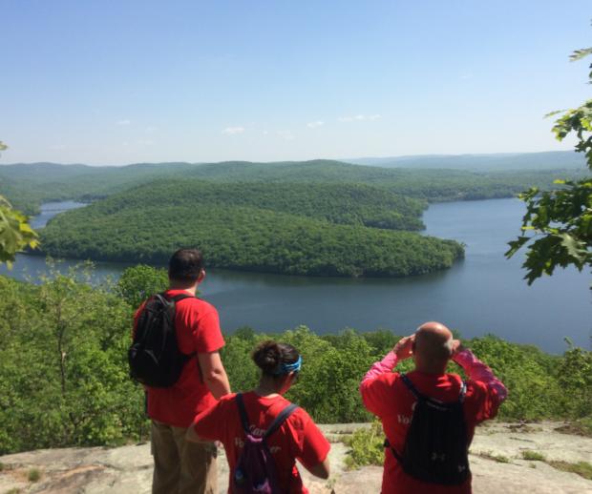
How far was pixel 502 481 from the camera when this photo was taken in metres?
3.57

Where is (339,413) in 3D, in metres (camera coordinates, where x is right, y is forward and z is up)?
(1.37, 14.80, -5.26)

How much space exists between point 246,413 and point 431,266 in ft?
205

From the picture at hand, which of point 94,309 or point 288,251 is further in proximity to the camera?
point 288,251

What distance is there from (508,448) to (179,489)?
11.6 ft

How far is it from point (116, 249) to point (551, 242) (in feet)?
261

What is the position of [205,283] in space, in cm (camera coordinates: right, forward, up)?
(-1118, 5803, -455)

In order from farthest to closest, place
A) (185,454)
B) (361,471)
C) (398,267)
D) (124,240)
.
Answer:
1. (124,240)
2. (398,267)
3. (361,471)
4. (185,454)

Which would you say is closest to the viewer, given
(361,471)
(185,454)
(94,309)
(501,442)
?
(185,454)

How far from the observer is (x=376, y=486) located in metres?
3.41

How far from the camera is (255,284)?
58.4 m

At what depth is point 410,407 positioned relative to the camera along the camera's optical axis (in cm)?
205

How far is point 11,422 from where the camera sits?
758 centimetres

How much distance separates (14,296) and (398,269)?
4878 cm

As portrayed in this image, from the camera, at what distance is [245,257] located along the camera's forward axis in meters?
69.2

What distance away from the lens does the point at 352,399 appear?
1538cm

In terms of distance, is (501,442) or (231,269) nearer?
(501,442)

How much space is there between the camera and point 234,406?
2107mm

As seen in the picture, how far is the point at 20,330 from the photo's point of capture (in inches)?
539

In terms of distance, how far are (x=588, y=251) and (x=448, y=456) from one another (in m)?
1.40

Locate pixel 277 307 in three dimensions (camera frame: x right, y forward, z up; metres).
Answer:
(-1.88, 47.34, -6.13)

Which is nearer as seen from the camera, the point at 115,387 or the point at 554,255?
the point at 554,255

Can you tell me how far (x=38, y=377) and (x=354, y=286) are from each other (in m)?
48.3
